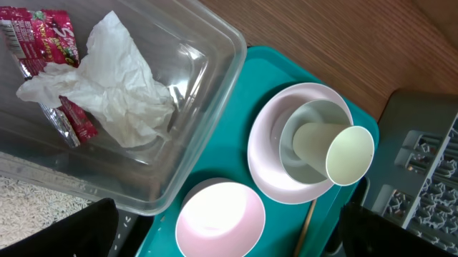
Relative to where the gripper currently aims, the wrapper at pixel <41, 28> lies 17.7cm left and 6.2cm up.
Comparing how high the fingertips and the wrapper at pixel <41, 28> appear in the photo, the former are lower.
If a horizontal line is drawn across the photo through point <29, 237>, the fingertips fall above it.
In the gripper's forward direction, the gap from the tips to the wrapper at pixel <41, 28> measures 16.5cm.
